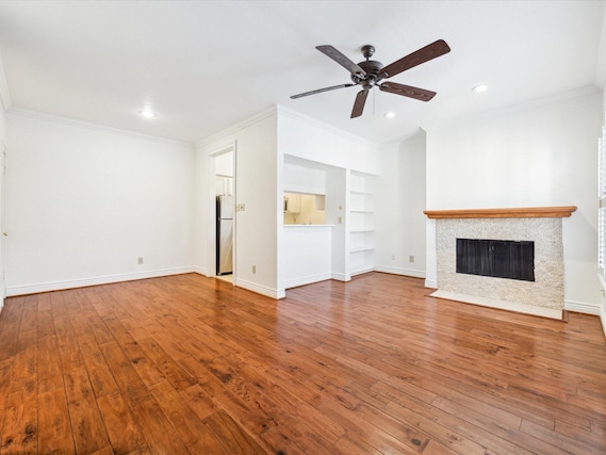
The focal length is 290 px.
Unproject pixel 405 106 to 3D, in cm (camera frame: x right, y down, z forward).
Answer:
(138, -163, 378)

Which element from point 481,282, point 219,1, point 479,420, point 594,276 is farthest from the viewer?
point 481,282

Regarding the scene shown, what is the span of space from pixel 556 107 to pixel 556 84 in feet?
1.29

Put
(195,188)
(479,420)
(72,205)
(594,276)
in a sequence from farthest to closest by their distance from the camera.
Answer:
(195,188) > (72,205) > (594,276) > (479,420)

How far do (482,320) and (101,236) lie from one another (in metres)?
5.66

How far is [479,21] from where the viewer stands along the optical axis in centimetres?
217

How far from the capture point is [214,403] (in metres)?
1.73

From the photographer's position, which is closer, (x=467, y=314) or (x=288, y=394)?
(x=288, y=394)

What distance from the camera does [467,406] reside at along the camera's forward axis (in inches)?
64.6

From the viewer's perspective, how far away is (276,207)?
3.95 meters

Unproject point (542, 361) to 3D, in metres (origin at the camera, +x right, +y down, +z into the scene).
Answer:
(1.85, 1.04, 2.13)

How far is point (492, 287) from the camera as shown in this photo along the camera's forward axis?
3792mm

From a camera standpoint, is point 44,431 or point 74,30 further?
point 74,30

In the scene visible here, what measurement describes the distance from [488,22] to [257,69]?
2.07 m

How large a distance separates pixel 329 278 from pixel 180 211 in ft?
10.5

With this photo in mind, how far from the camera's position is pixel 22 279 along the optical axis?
13.9ft

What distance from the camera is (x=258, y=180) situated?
13.9ft

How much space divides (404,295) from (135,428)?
11.3 feet

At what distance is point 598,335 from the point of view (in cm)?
260

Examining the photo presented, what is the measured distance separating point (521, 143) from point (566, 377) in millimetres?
2964

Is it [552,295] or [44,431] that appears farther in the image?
[552,295]

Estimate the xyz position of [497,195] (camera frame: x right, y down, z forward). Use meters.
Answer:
(2.69, -0.44, 3.84)

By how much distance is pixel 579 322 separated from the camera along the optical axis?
116 inches
